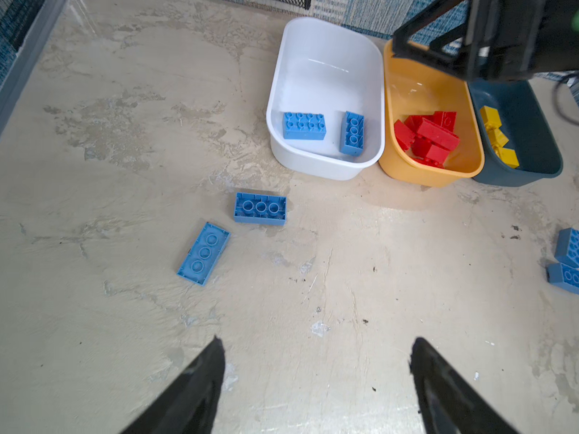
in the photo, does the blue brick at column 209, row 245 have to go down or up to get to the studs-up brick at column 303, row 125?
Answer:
Up
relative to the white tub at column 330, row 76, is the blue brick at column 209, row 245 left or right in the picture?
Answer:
Left
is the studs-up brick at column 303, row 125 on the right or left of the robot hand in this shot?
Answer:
Left
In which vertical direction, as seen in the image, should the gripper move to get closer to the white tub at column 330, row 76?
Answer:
Up
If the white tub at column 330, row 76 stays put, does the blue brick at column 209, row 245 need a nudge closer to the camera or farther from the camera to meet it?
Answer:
Farther
